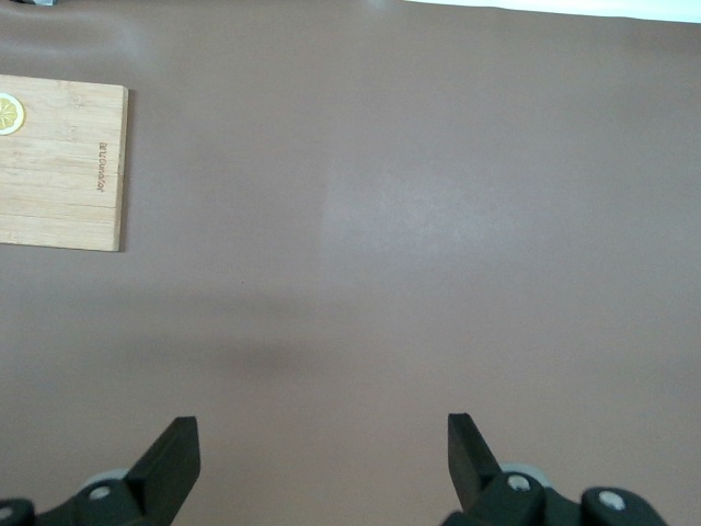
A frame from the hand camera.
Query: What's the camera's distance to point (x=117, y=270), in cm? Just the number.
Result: 62.5
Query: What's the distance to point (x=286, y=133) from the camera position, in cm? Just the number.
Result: 62.1
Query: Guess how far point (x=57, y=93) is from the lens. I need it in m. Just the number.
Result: 0.598
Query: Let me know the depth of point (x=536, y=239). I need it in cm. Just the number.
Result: 63.0
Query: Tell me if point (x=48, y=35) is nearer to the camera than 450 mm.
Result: No
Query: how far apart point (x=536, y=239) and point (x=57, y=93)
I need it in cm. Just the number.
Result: 72.5
